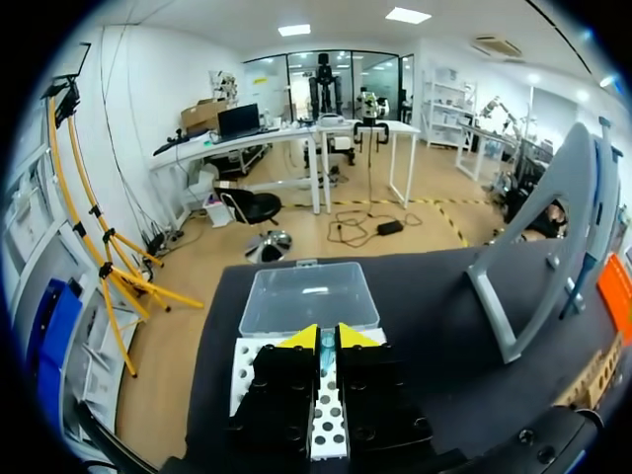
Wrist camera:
Looking through the camera, the tip box at [326, 424] is about 0.4 feet away.
Looking through the camera, the point at [488, 144] is about 10.3 feet away.
Looking through the camera, the point at [263, 83] is about 12.7 feet away.
Looking through the camera, the point at [445, 103] is about 10.1 feet away.
Looking through the camera, the point at [399, 102] is about 14.1 feet away.
Looking through the camera, the point at [490, 303] is about 0.7 feet away.
The difference in camera distance, the point at [444, 173] minus the point at [440, 352], is 7.6 feet.
